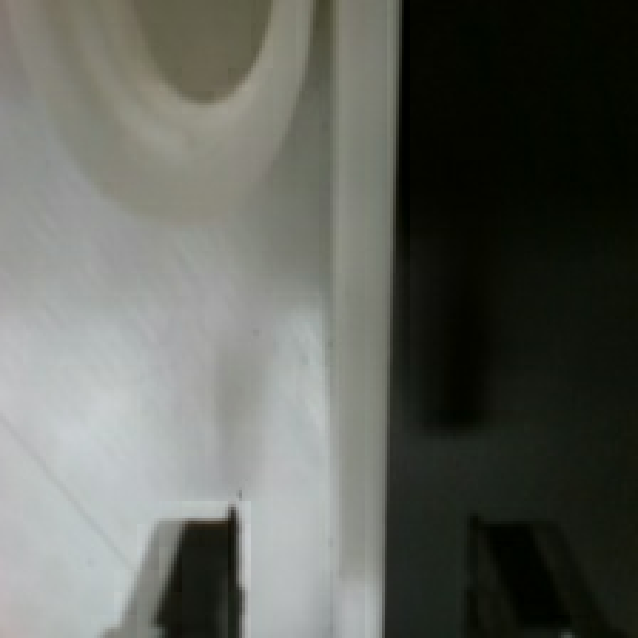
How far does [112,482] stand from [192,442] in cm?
2.0

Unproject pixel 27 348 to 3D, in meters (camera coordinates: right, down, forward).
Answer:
(-0.063, 0.004, 0.096)

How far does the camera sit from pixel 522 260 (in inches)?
3.76

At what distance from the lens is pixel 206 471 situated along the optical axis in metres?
0.105

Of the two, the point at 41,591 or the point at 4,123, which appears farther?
the point at 41,591

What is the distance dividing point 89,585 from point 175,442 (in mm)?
32

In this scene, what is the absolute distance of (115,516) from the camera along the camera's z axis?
10.7 centimetres

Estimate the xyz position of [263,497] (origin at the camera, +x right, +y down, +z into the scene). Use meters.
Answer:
(-0.014, 0.024, 0.107)

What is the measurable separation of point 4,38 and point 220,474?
65 mm

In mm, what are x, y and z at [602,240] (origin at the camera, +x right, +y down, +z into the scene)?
(58, -9, 95)

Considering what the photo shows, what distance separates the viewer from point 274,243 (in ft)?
0.305

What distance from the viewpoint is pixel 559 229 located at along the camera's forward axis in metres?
0.094

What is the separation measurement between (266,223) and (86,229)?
0.036 meters

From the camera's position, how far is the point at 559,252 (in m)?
0.095

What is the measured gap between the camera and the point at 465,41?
0.085 metres

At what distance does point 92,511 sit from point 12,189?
0.145 ft

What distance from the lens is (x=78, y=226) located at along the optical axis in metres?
0.092

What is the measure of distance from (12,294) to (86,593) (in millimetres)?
45

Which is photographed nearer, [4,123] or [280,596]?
[4,123]

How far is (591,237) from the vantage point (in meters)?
0.094
